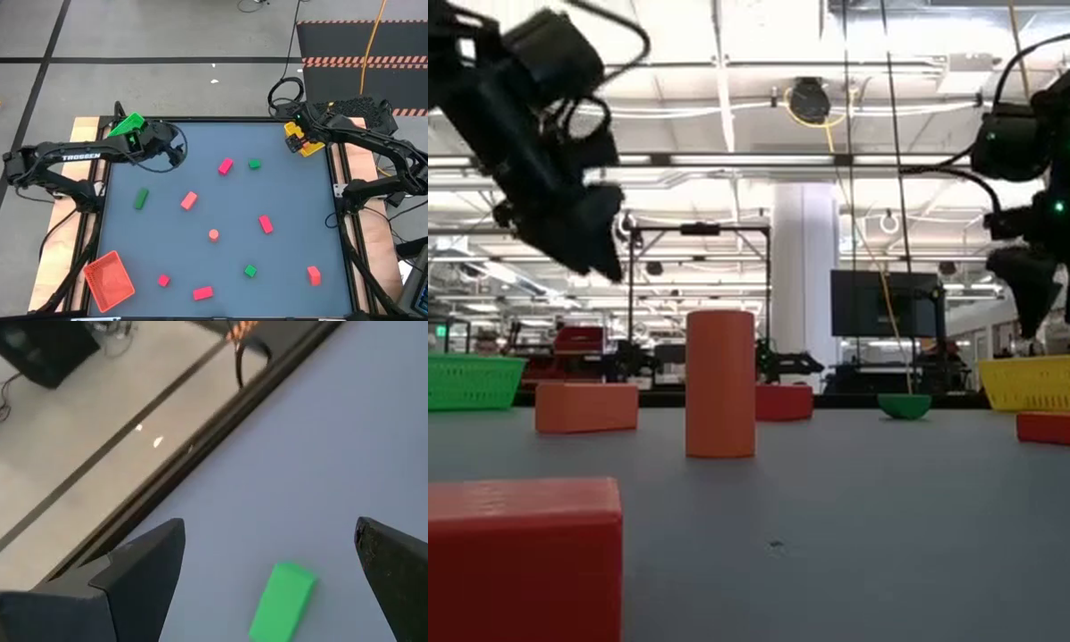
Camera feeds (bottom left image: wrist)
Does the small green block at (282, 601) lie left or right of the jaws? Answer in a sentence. Relative to the end effector, the small green block at (282, 601) falls on the right.
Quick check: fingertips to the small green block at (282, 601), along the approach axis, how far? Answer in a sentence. The forward distance from the fingertips along the tool axis to the small green block at (282, 601) is 0.074m.
